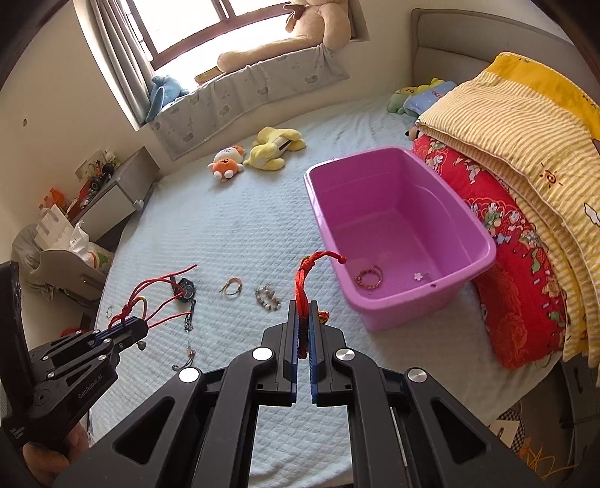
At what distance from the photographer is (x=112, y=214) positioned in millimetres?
886

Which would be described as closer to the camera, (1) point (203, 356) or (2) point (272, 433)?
(2) point (272, 433)

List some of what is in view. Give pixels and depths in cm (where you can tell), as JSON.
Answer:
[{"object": "woven bracelet", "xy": [369, 280]}, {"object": "bin", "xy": [484, 240], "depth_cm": 27.3}]

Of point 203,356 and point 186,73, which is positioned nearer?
point 203,356

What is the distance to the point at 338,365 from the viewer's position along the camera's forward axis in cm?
7.5

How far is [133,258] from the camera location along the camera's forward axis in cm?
80.2

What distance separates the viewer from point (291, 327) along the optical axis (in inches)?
3.87

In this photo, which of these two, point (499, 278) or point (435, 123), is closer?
point (499, 278)

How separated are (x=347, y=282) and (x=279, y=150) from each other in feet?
2.463

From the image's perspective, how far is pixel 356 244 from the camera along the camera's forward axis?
0.556 m

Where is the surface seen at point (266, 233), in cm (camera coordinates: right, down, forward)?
(-10.3, -6.6, 66.1)

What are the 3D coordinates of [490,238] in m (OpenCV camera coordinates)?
(0.289, -0.027, 0.265)

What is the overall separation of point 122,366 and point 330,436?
655mm

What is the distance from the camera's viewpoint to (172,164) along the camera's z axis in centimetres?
120.0

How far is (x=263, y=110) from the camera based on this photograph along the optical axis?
1.107 meters

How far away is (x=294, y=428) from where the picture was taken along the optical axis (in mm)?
344

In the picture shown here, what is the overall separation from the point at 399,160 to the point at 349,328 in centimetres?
39.2

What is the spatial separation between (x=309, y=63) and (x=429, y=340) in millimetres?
1361
